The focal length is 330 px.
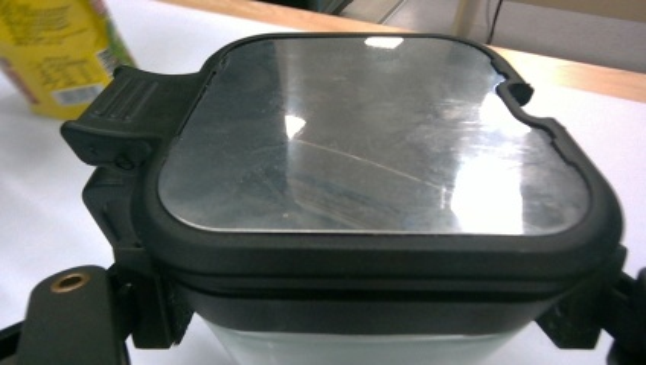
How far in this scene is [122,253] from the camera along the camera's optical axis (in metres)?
0.073

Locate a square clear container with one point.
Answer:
(366, 137)

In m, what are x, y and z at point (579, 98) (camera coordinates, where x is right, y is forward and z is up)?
(0.191, 0.243, 0.062)

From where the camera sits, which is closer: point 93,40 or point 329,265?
point 329,265

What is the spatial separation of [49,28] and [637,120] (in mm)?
384

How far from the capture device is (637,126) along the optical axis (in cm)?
21.9

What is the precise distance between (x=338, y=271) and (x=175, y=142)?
0.164ft

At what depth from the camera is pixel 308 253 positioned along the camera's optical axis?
0.203 ft

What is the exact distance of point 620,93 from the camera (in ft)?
0.809

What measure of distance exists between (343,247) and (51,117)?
287mm

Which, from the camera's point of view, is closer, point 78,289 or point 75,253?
point 78,289

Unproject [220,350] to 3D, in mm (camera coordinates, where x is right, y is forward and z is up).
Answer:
(-44, 142, -73)

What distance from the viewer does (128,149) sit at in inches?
3.31

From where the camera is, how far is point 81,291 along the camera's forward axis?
6.7cm

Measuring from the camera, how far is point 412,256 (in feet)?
0.205

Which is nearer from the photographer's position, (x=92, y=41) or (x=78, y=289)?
(x=78, y=289)

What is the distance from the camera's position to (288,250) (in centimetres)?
6.2
